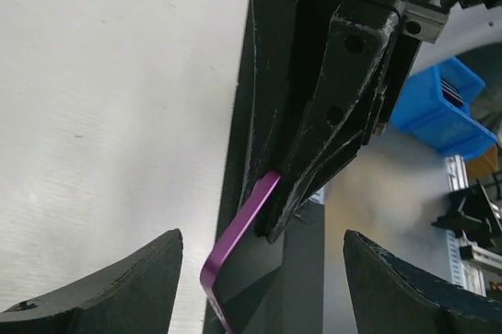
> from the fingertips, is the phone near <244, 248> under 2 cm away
No.
